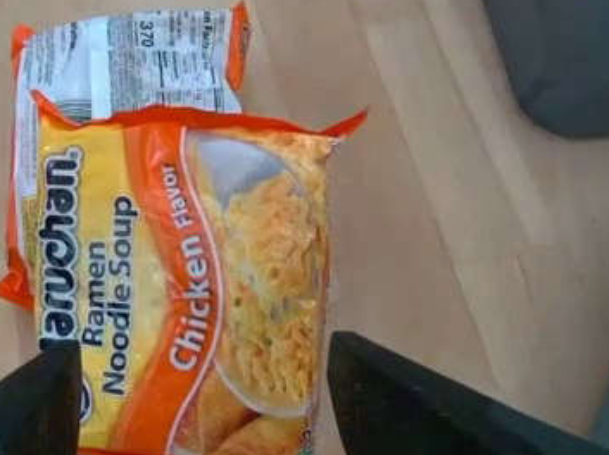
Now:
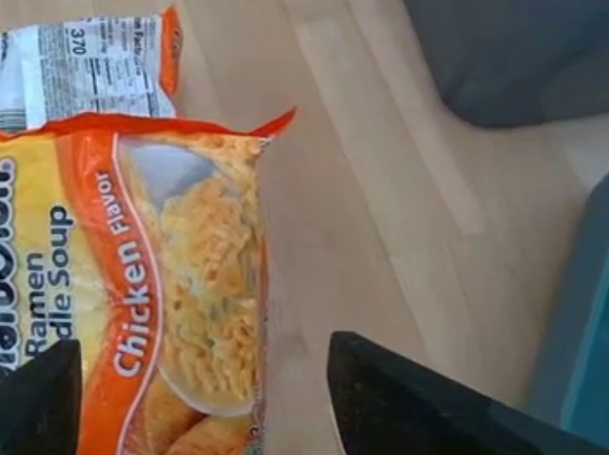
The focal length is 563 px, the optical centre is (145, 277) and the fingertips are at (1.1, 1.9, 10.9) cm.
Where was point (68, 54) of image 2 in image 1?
[136, 46]
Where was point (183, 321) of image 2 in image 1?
[243, 318]
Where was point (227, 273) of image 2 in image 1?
[290, 272]
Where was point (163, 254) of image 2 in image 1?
[225, 250]
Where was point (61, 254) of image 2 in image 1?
[123, 244]
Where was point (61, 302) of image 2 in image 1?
[120, 292]
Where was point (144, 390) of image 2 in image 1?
[198, 385]
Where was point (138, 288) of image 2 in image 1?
[199, 283]
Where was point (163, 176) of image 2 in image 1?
[229, 172]
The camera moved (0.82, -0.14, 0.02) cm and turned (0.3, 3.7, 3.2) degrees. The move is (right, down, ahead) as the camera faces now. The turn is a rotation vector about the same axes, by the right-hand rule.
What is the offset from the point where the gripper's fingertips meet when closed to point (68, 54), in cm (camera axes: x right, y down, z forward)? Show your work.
Match in image 1: (136, 46)
Lens distortion: small
Without the rotation = (136, 46) rotated by (-0.3, -3.7, -3.2) degrees = (87, 50)
Shift in x = 87 − 68 = 19 px
Pixels from centre = 87 − 145 = -58 px
Depth = (focal length × move right − pixels from centre × move ahead) / shift = (563 × 0.82 − (-58) × 0.02) / 19 = (461.66 − (-1.16)) / 19 = 462.82 / 19 = 24.4 cm
Right of the camera = (x − centre x) × depth / focal length = (68 − 145) × 24.4 / 563 = -3.3 cm
Down from the camera = (y − centre y) × depth / focal length = (54 − 277) × 24.4 / 563 = -9.7 cm
Offset = (right, down, depth) − fingertips = (-3.3, -9.7, 24.4) − (1.1, 1.9, 10.9) = (-4.4, -11.6, 13.5) cm
Is that point where the fingertips would close? no
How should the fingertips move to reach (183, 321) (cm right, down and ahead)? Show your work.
Match in image 1: (243, 318)
Lens distortion: small
Without the rotation = (243, 318) rotated by (-0.3, -3.7, -3.2) degrees = (208, 316)
Shift in x = 208 − 183 = 25 px
Pixels from centre = 208 − 145 = 63 px
Depth = (focal length × move right − pixels from centre × move ahead) / shift = (563 × 0.82 − 63 × 0.02) / 25 = (461.66 − 1.26) / 25 = 460.4 / 25 = 18.4 cm
Right of the camera = (x − centre x) × depth / focal length = (183 − 145) × 18.4 / 563 = 1.2 cm
Down from the camera = (y − centre y) × depth / focal length = (321 − 277) × 18.4 / 563 = 1.4 cm
Offset = (right, down, depth) − fingertips = (1.2, 1.4, 18.4) − (1.1, 1.9, 10.9) = (0.1, -0.5, 7.5) cm
Is that point where the fingertips would close? no
